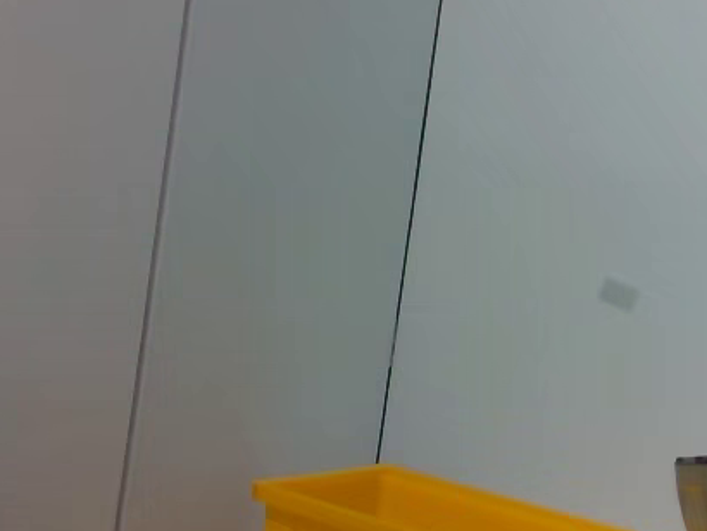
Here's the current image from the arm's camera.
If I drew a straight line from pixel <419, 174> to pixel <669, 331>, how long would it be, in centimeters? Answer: 26.1
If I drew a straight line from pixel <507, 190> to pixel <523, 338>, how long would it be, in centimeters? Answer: 13.2
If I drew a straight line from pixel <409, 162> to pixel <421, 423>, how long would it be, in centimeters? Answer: 23.8
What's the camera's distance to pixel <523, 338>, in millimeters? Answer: 925
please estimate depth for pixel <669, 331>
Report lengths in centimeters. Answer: 87.4
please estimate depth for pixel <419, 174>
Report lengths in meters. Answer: 0.970
